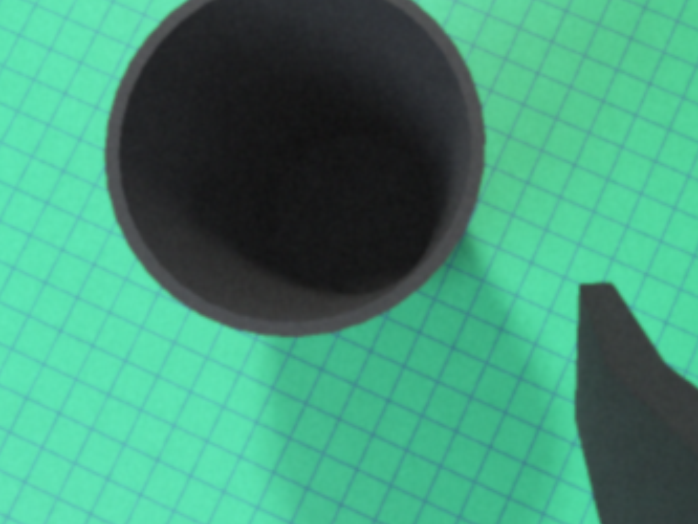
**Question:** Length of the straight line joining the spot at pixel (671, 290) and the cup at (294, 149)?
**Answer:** 4.7 in

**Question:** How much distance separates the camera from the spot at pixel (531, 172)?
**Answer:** 9.7 in

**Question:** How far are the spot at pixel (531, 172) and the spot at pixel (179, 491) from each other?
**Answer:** 5.5 in

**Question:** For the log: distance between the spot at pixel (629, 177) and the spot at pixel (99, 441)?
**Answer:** 6.9 in

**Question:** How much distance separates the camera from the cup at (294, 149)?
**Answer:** 9.8 in

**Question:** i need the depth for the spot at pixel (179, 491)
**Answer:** 10.0 in

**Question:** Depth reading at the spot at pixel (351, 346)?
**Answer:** 9.8 in

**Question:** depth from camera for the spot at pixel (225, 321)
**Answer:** 6.7 in

